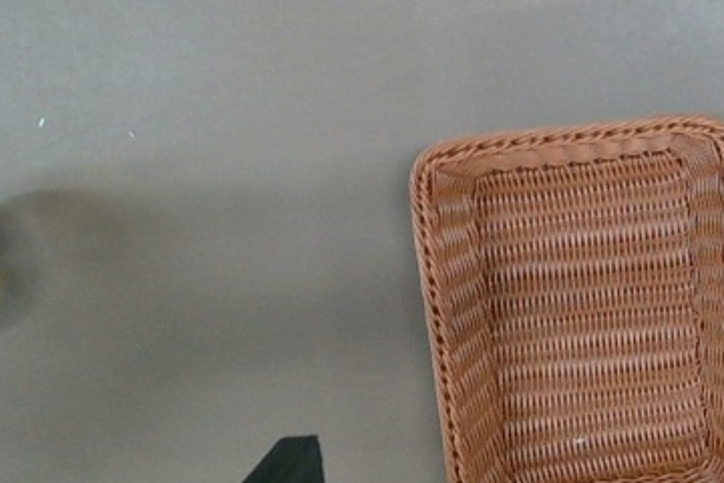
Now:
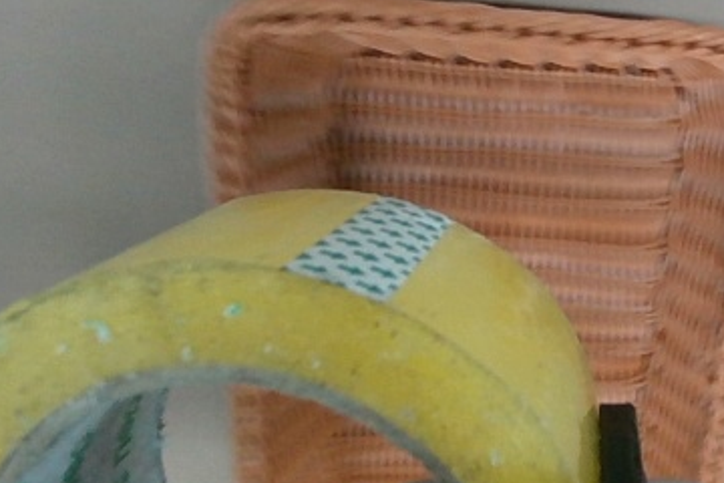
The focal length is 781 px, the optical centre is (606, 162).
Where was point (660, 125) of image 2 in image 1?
[672, 184]
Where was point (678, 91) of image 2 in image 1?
[678, 162]
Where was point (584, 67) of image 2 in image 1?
[618, 157]
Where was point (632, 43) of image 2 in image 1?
[638, 130]
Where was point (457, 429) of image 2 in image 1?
moved
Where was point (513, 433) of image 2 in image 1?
moved
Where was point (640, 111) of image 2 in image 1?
[658, 178]
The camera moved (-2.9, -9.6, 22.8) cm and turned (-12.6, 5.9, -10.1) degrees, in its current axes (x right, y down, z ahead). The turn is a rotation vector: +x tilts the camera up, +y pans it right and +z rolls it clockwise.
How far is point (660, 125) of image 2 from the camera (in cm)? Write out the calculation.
Match in image 1: (672, 184)
Lens distortion: small
Corrected for the turn = (672, 184) rotated by (12.6, -5.9, 10.1) degrees = (602, 16)
Disparity in y = 16 - 125 = -109 px
Pixels from centre = 16 - 162 = -146 px
Depth = (focal length * move down - pixels from centre * move ahead) / disparity = (781 * (-9.6) - (-146) * 22.8) / (-109) = (-7497.6 - (-3328.8)) / (-109) = -4168.8 / (-109) = 38.2 cm
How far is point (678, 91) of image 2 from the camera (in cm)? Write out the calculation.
Match in image 1: (678, 162)
Lens distortion: small
Corrected for the turn = (678, 162) rotated by (12.6, -5.9, 10.1) degrees = (612, -6)
Disparity in y = -6 - 91 = -97 px
Pixels from centre = -6 - 162 = -168 px
Depth = (focal length * move down - pixels from centre * move ahead) / disparity = (781 * (-9.6) - (-168) * 22.8) / (-97) = (-7497.6 - (-3830.4)) / (-97) = -3667.2 / (-97) = 37.8 cm
